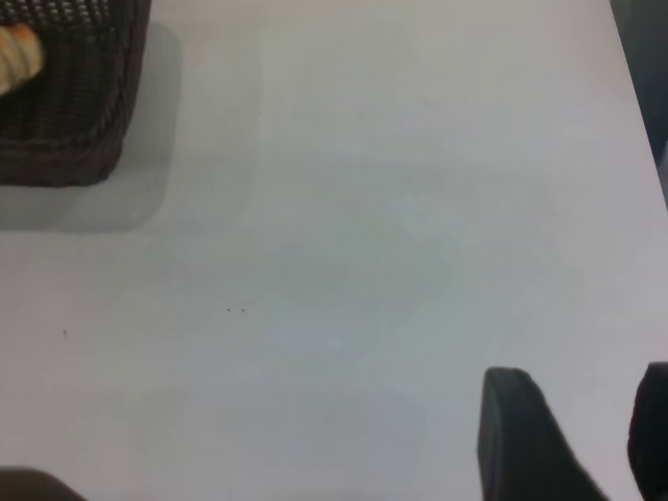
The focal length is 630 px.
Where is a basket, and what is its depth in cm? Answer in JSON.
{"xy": [74, 116], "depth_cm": 48.5}
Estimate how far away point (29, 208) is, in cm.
46.4
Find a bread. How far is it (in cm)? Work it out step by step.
Position in the image: (19, 57)
Edge pixels: (22, 23), (22, 84)
Apparent size = 84 − 23 = 61 px
Actual size ≈ 4.2 cm
Depth = focal length × actual size / apparent size = 630 × 4.2 / 61 = 43.4 cm
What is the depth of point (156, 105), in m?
0.510
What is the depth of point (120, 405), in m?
0.407
